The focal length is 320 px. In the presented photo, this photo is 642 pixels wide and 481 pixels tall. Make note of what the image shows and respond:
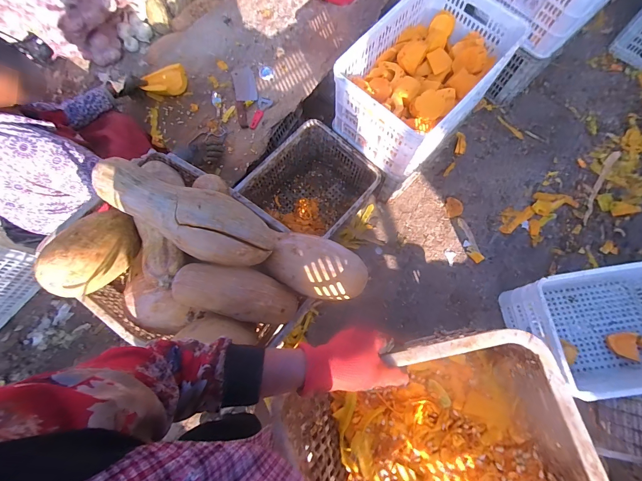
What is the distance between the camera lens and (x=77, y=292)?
0.61 metres

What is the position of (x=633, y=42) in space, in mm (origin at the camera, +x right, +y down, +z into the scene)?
(1432, -907, 1472)

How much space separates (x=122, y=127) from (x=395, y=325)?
4.183ft

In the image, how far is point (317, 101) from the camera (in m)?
1.53

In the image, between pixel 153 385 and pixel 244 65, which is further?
pixel 244 65

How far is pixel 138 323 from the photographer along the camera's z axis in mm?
697

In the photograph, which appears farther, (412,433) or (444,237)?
(444,237)

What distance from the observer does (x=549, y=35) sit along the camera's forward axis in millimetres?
1149

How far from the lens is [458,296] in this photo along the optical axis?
1.25 meters

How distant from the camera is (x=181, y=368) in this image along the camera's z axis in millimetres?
338

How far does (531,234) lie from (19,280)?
200.9cm

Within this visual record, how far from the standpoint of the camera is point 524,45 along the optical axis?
1228 mm

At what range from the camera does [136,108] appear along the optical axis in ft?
4.14

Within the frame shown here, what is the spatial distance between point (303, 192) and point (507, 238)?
853 millimetres

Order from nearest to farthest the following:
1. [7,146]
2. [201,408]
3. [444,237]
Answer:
[201,408] → [7,146] → [444,237]

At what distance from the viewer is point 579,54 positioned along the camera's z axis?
1552 millimetres

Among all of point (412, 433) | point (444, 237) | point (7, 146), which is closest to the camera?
point (412, 433)

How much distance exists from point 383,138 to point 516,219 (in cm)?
71.0

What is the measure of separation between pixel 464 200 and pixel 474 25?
625mm

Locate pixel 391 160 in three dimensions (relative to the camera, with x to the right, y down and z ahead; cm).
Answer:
(23.7, -27.0, 107.4)

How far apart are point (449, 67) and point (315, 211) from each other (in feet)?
2.29

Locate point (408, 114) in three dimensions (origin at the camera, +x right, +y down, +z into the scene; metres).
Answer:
(0.280, -0.406, 1.032)

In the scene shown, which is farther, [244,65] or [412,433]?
[244,65]
